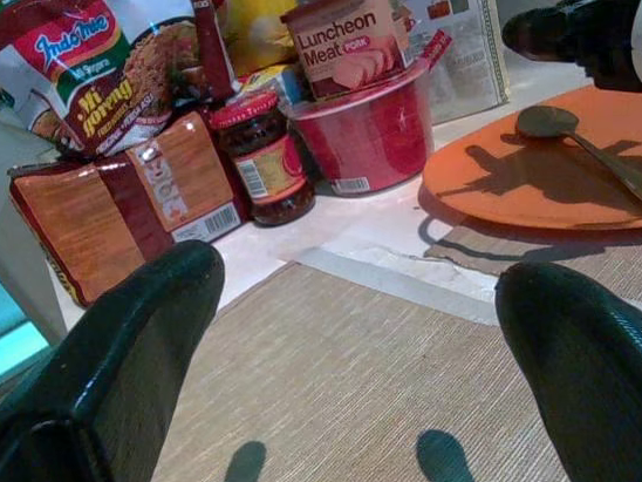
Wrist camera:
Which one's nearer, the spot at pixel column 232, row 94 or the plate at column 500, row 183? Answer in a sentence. Checking the spot at pixel column 232, row 94 against the plate at column 500, row 183, the one with less depth is the plate at column 500, row 183.
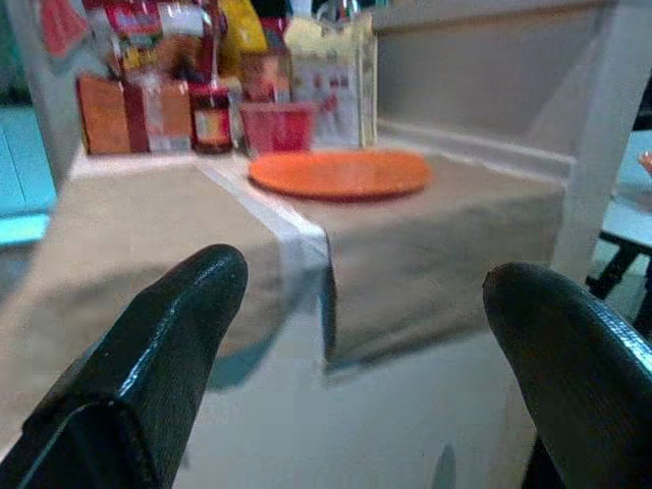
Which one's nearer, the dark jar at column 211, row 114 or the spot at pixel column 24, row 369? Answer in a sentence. Checking the dark jar at column 211, row 114 against the spot at pixel column 24, row 369, the one with less depth is the spot at pixel column 24, row 369.
